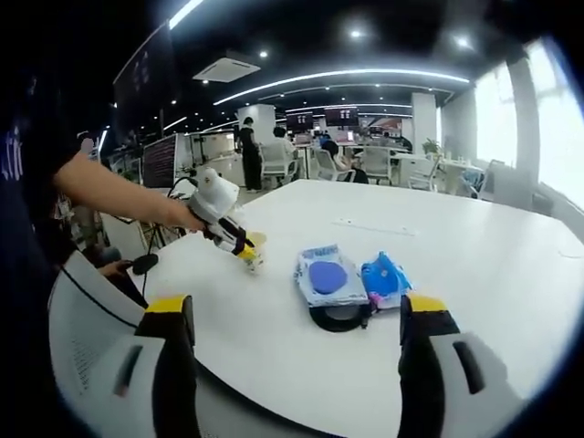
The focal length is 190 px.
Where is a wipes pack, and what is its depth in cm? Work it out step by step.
Pixel: (319, 274)
Edge pixels: (296, 283), (357, 273)
Span in pixels = sqrt((357 - 296)^2 + (283 - 273)^2) = 62 px
Physical span ≈ 12.5 cm
Depth = focal length * physical span / span in pixels = 190 * 12.5 / 62 = 38.3 cm
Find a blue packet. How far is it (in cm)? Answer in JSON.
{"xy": [383, 278], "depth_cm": 34.6}
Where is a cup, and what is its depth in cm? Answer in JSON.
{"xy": [255, 263], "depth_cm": 41.1}
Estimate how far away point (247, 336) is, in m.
0.27
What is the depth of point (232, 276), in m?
0.42
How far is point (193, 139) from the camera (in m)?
5.18
